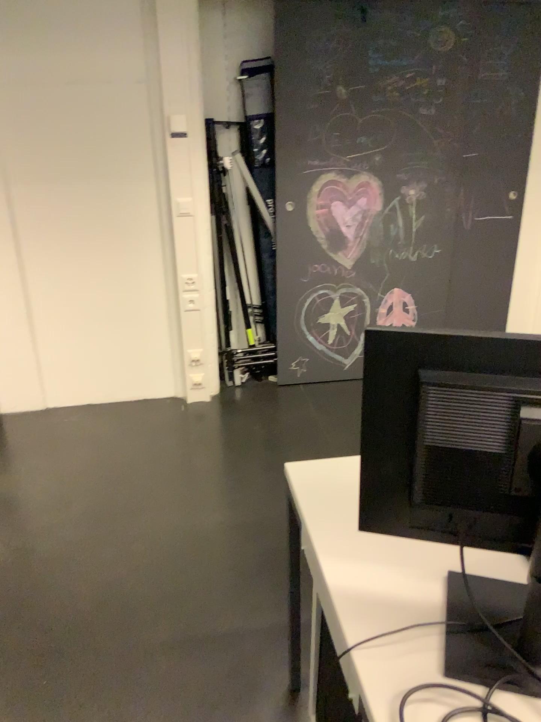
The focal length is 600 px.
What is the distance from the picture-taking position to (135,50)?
2.81 m

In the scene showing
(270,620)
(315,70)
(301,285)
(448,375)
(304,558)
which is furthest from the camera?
(301,285)

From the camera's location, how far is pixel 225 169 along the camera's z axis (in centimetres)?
340

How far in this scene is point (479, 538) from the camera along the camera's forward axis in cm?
92

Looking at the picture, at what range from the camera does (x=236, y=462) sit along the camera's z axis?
281 centimetres

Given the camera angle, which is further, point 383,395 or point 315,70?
point 315,70

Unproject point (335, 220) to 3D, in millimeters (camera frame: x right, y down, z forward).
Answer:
(362, -730, 3285)

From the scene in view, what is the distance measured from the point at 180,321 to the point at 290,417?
31.1 inches

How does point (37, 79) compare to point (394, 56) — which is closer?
point (37, 79)

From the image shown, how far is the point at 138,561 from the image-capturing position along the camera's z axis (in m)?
2.19

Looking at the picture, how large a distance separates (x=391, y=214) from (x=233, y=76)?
3.72 feet

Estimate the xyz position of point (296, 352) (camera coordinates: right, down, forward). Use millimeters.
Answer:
(158, -3, 3570)

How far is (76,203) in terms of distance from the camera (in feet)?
9.90

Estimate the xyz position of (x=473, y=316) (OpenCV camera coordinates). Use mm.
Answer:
(1248, -227, 3662)

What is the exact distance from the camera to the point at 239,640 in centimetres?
185

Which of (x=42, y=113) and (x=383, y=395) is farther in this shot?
(x=42, y=113)

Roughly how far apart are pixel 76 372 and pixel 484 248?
2458mm

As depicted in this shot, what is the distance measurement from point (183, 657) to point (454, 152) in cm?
278

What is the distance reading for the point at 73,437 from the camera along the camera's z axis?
121 inches

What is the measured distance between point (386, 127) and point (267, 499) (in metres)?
2.00

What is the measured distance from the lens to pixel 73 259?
10.2ft

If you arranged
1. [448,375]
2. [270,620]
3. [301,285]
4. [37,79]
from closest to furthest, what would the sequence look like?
[448,375], [270,620], [37,79], [301,285]

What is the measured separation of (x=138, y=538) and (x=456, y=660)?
1.63m
